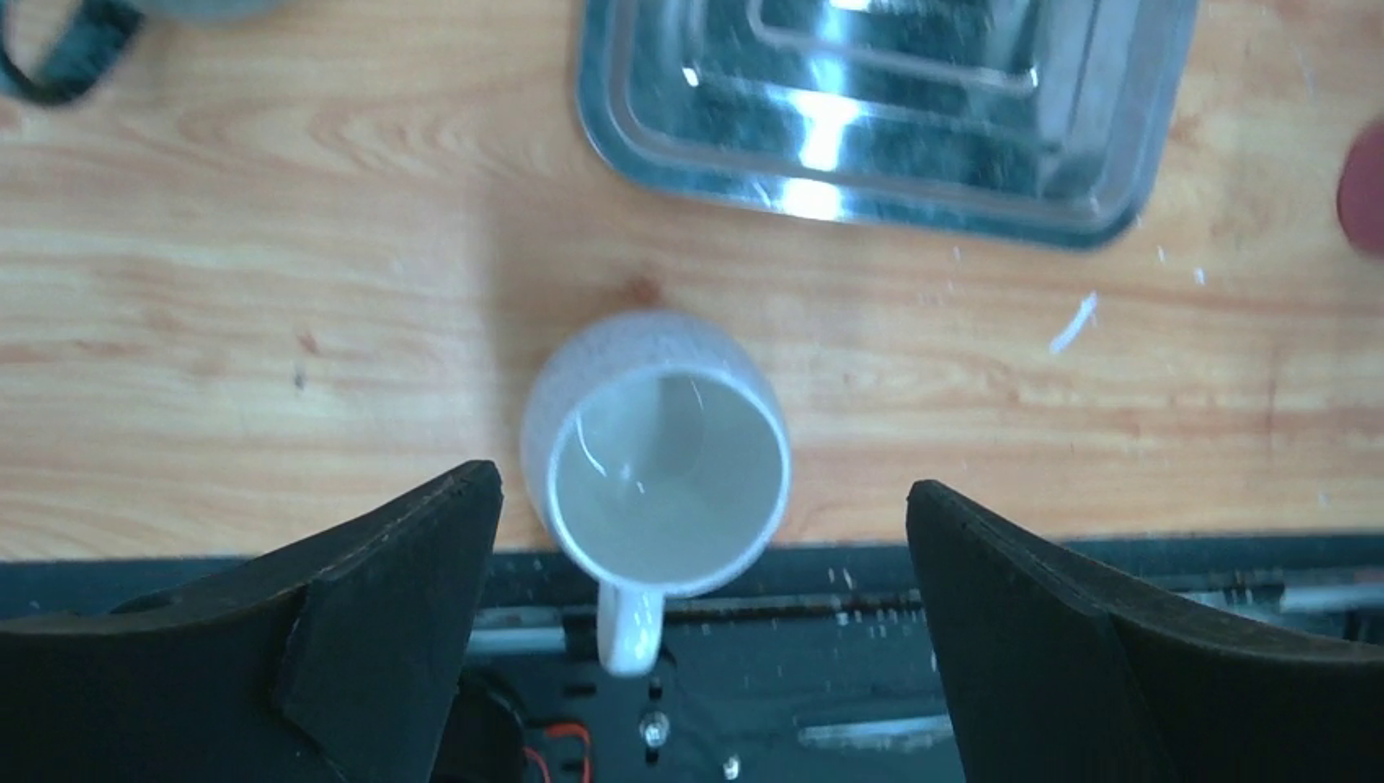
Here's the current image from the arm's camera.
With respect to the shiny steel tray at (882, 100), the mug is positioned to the left in the frame.
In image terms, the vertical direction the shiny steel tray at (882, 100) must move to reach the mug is down.
